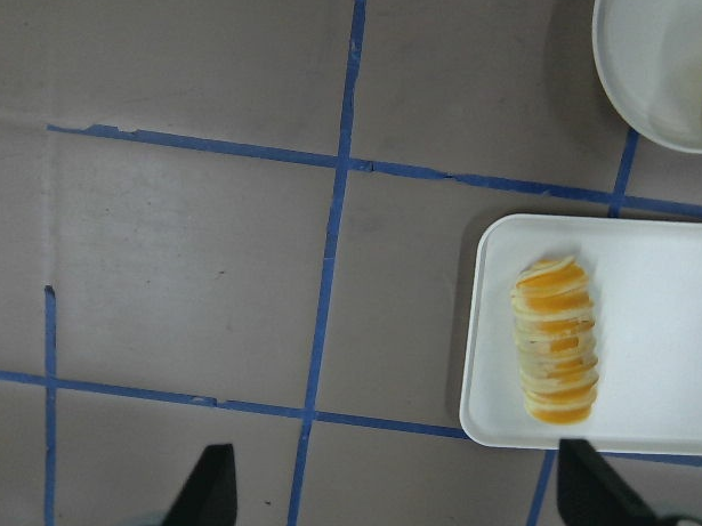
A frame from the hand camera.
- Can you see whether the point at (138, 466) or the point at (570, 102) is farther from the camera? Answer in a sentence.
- The more distant is the point at (138, 466).
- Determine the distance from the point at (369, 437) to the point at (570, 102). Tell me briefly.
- Approximately 13.7 inches.
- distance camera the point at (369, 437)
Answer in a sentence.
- It's about 20.0 inches away.
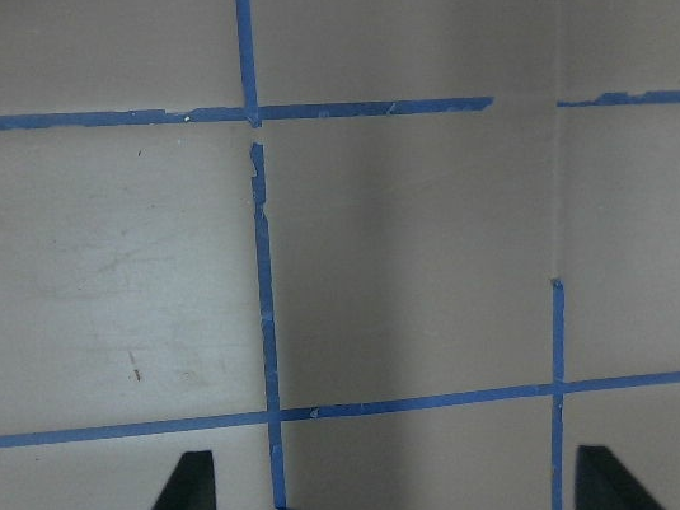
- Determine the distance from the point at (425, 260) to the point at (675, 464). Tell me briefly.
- Approximately 12.2 inches.
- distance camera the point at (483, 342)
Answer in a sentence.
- It's about 19.5 inches away.
